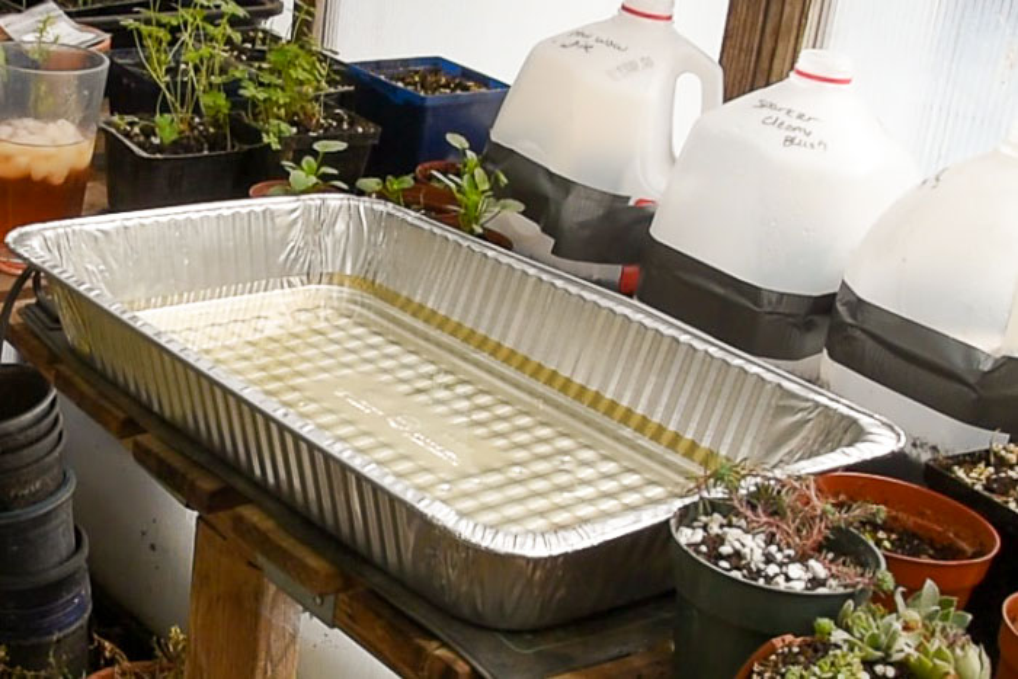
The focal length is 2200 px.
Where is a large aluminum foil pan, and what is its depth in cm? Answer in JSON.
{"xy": [431, 393], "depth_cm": 151.1}
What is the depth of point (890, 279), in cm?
144.8
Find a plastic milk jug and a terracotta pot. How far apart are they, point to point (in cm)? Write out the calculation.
Plastic milk jug: at (774, 213), depth: about 151.4 cm
Terracotta pot: at (925, 524), depth: about 130.4 cm
Offset in the image plane: about 20.7 cm
Depth offset = 151.4 - 130.4 = 21.0 cm
Distance = sqrt(offset in the image plane^2 + depth offset^2) = sqrt(20.7^2 + 21.0^2) = 29.5 cm
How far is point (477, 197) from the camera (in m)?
1.675
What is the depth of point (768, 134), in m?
1.524
